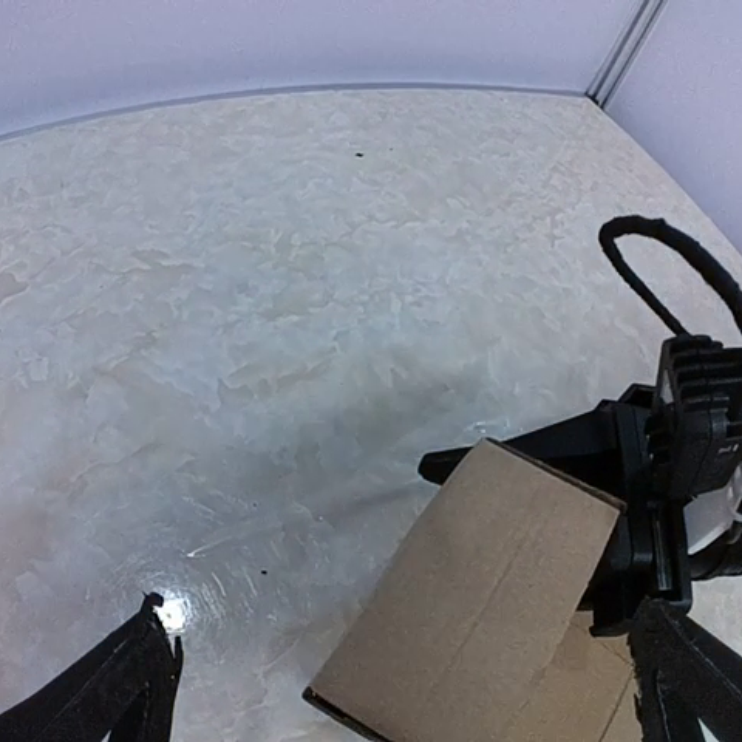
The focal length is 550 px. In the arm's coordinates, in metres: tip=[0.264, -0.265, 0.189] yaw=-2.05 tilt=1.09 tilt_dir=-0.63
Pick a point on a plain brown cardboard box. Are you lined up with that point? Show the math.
Plain brown cardboard box: at (470, 648)
Spot straight below the gripper: (343, 663)
Error right in the picture ≈ 0.036 m
Error up in the picture ≈ 0.004 m
Picture right, in the arm's axes = (cos(yaw), sin(yaw)) = (cos(-2.05), sin(-2.05)) = (-0.461, -0.887)
Picture up, in the arm's axes = (-sin(yaw), cos(yaw)) = (0.887, -0.461)
Move = error right * picture right + error up * picture up = 0.036 * (-0.461, -0.887) + 0.004 * (0.887, -0.461) = (-0.013, -0.034) m
New position = tip + move = (0.264, -0.265) + (-0.013, -0.034) = (0.251, -0.299) m
Distance to move = sqrt((-0.013)^2 + (-0.034)^2) = 0.036 m
Lined up (within 0.02 m)? 0.036 >= 0.02, so no
